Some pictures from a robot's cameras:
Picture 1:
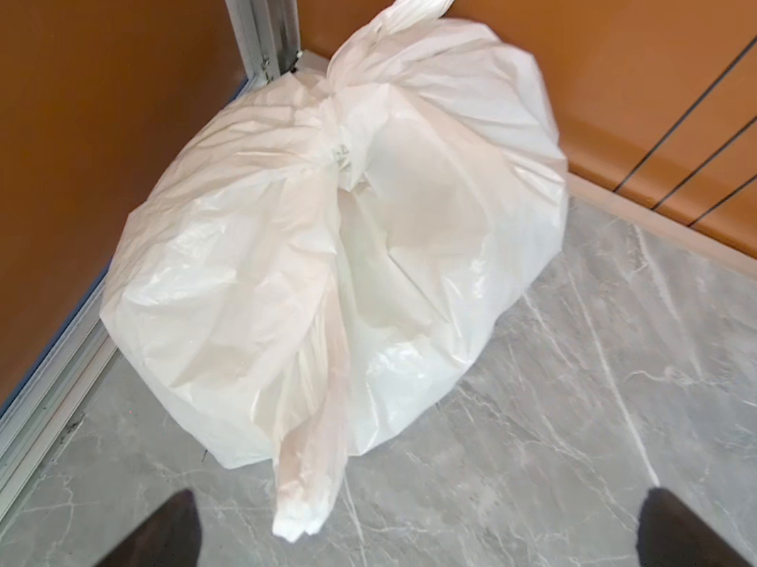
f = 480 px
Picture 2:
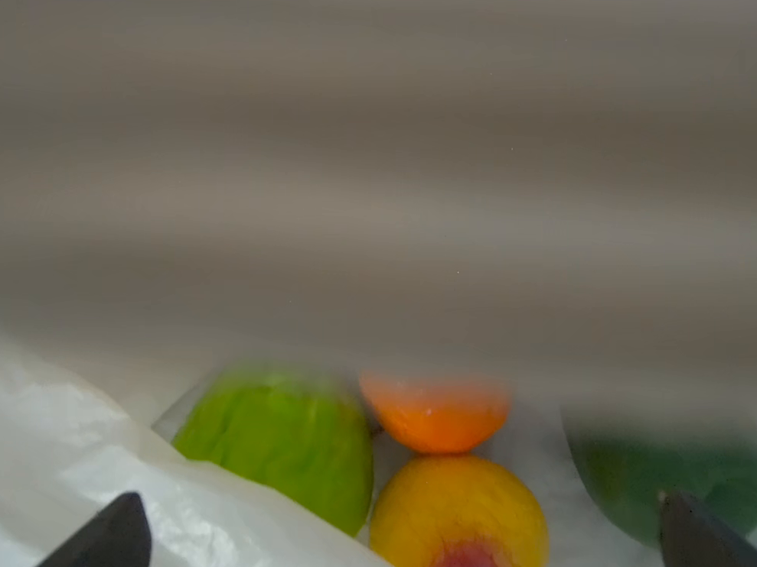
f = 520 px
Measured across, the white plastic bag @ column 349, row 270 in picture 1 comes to 26.5 cm.
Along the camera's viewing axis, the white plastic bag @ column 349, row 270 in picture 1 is 25.0 cm out.
